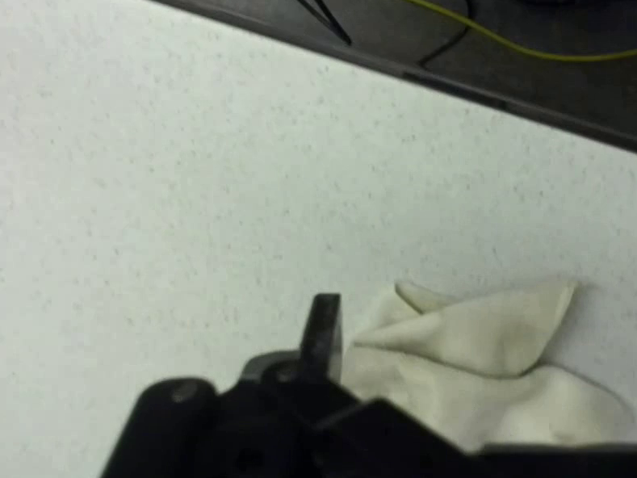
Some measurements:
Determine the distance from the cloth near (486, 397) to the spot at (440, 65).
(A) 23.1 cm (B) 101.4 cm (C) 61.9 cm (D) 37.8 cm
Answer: (B)
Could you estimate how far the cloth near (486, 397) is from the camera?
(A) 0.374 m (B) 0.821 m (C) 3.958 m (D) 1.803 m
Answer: (A)
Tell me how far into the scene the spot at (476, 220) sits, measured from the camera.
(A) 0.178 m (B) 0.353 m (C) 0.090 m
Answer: (B)
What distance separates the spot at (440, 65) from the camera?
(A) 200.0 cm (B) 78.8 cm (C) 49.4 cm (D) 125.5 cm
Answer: (D)
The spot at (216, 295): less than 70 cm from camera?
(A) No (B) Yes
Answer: (B)
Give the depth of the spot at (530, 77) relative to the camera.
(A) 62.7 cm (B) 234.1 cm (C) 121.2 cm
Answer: (C)
